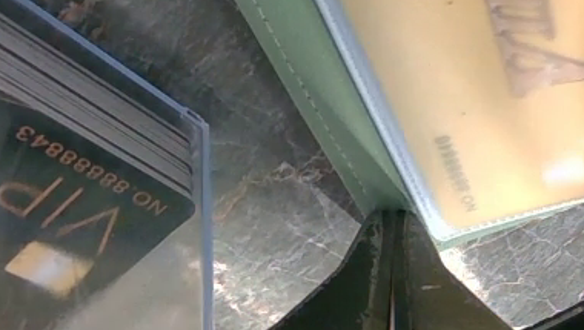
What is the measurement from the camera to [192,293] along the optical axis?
0.425ft

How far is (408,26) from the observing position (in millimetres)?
111

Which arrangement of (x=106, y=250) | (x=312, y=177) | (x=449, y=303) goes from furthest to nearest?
1. (x=312, y=177)
2. (x=106, y=250)
3. (x=449, y=303)

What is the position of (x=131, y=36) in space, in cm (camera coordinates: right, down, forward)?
(-2.7, -2.2, 11.8)

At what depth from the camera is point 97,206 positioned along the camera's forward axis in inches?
4.39

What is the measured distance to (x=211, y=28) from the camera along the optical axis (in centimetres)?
11.8

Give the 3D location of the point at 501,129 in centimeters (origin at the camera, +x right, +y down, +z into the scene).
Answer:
(4.1, -0.7, 12.6)

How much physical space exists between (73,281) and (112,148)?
0.096 ft

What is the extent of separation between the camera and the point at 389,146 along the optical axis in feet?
0.43

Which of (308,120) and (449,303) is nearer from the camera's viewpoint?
(449,303)

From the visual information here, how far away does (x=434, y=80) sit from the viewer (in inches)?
4.65

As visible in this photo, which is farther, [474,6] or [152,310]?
[152,310]

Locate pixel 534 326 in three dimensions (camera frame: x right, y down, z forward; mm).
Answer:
(72, 48, 191)

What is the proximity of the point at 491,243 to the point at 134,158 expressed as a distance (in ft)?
0.30

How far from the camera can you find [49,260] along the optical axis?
118mm

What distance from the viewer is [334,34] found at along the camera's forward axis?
11.4 centimetres

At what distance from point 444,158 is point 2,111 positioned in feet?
0.26

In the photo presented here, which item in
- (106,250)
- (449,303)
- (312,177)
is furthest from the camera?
(312,177)

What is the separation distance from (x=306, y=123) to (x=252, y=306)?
5.7cm

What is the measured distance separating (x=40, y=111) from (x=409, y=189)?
0.236ft

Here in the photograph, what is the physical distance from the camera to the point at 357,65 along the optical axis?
0.12m

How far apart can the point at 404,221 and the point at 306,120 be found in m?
0.03

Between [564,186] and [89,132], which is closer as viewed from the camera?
[89,132]
